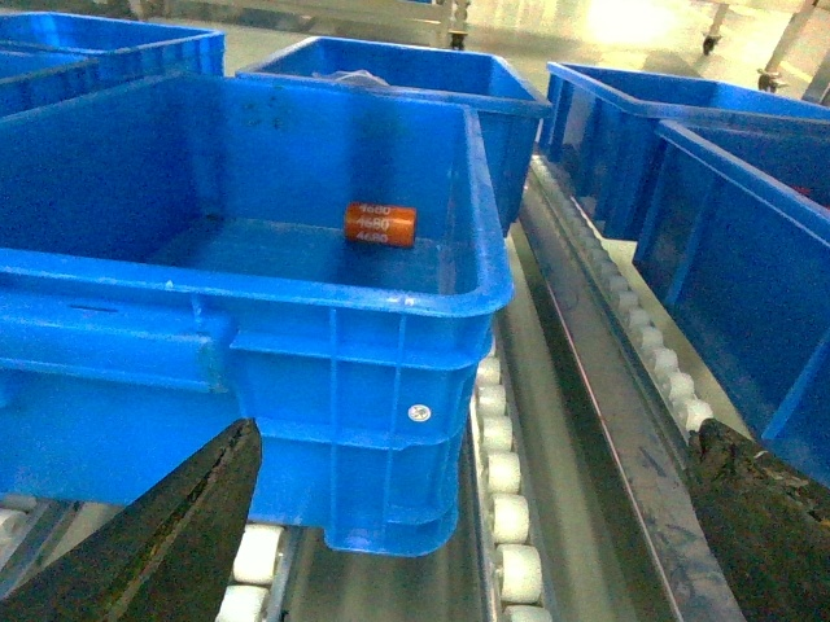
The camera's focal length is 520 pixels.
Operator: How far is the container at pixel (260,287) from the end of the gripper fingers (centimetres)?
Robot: About 11.8 centimeters from the container at pixel (260,287).
